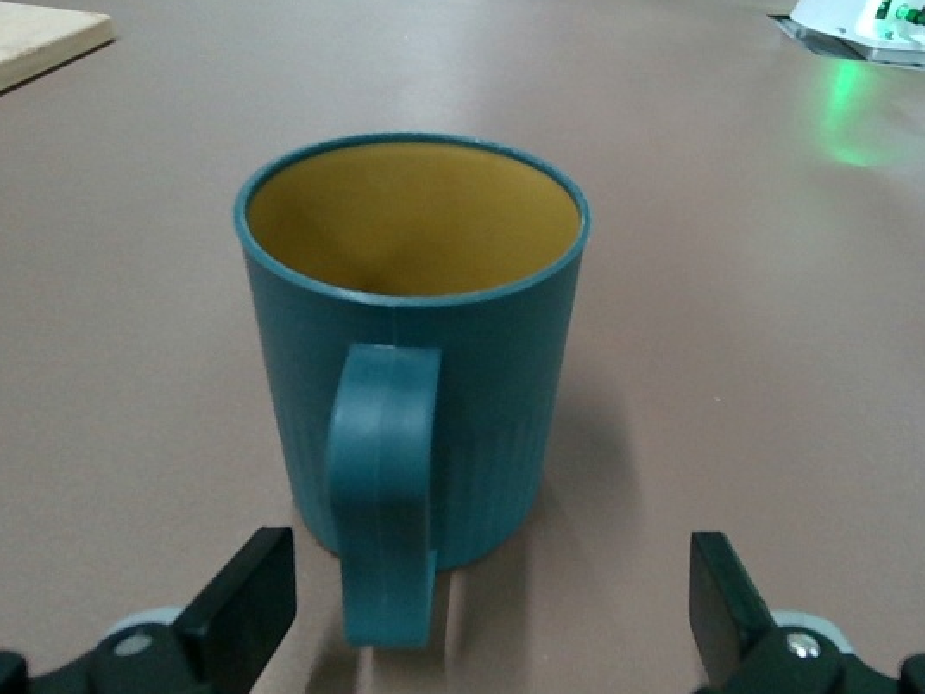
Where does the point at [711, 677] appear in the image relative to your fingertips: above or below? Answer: The point at [711, 677] appears below the fingertips in the image.
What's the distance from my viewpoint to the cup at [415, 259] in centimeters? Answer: The depth is 20 cm.
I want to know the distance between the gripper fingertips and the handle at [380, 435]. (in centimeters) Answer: I estimate 6 cm.
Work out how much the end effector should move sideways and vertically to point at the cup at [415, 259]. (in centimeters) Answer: Approximately 3 cm to the left and 7 cm up.
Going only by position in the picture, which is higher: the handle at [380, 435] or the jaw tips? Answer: In the picture, the handle at [380, 435] appears higher than the jaw tips.
